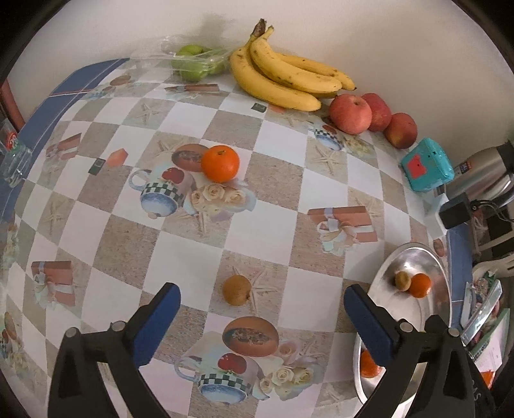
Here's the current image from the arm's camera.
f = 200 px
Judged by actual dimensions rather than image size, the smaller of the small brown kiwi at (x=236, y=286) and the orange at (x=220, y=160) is the small brown kiwi.
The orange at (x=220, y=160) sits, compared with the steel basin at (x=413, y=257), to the left in the photo.
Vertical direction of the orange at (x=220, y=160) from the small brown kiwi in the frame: up
